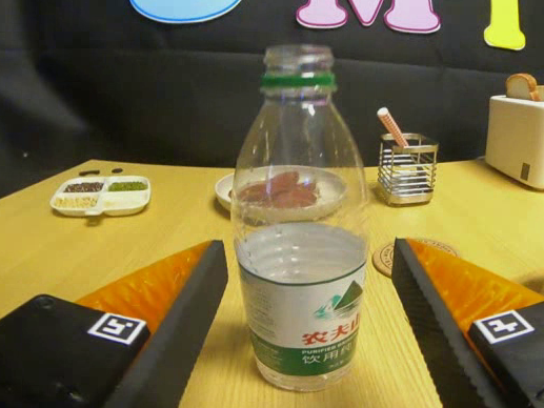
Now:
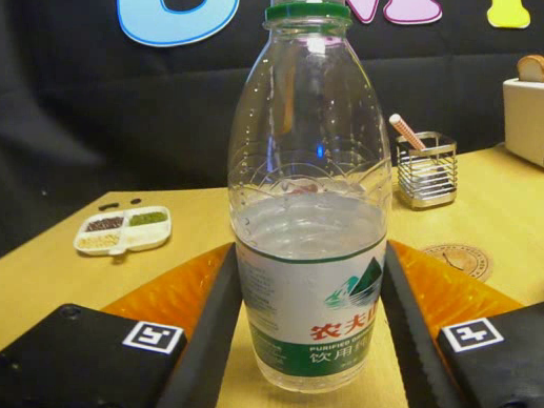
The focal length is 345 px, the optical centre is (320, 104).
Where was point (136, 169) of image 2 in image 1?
[121, 139]
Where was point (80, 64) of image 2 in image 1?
[83, 32]
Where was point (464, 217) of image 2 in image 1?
[437, 217]
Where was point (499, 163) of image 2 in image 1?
[476, 173]
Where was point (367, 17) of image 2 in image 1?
[368, 20]
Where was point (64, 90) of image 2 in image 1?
[63, 56]
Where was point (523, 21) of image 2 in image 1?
[518, 43]
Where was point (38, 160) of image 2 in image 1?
[25, 122]
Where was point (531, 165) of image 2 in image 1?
[508, 178]
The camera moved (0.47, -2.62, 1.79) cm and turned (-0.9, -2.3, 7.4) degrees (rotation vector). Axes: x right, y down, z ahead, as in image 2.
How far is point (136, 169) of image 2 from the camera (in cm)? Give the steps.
In image 1: (121, 139)
Lens distortion: too large to triangulate
Depth: about 67.4 cm
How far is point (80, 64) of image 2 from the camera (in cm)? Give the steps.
In image 1: (83, 32)
Lens distortion: too large to triangulate
Depth: about 62.6 cm
